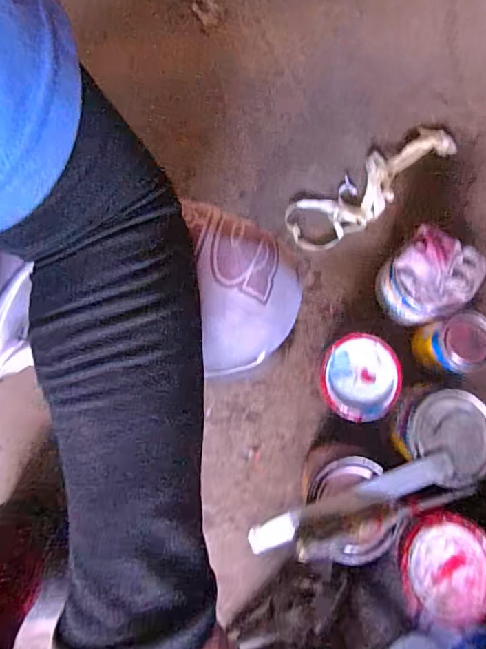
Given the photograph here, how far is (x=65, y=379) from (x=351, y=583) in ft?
1.657

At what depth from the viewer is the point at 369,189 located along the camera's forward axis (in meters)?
0.676

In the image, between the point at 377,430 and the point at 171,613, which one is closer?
the point at 171,613

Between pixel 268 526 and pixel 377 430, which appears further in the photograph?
pixel 377 430

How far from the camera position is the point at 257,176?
28.40 inches

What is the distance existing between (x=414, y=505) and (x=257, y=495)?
0.228 m

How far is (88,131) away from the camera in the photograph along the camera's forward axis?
0.737ft

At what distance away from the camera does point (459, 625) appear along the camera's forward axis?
541 mm

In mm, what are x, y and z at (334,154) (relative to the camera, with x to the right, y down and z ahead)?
(158, -293, 707)

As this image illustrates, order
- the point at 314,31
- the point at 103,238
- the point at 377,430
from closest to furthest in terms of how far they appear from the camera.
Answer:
the point at 103,238, the point at 377,430, the point at 314,31

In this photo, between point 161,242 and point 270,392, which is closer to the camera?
point 161,242

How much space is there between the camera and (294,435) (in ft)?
2.217

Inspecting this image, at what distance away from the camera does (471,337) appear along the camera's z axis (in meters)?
0.548

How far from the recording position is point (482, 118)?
0.702 m

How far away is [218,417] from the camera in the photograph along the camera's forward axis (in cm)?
69.5

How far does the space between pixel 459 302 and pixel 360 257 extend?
230 millimetres

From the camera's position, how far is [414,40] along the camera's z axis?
73.0 centimetres

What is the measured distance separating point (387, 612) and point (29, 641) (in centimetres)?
45.2

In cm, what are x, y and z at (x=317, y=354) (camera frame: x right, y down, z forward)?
(11.7, 3.9, 68.8)

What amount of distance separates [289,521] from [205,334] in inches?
13.83

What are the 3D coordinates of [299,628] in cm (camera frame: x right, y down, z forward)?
(7.2, 34.9, 59.9)

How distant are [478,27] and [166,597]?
37.06 inches

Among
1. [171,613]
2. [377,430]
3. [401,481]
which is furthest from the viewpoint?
[377,430]
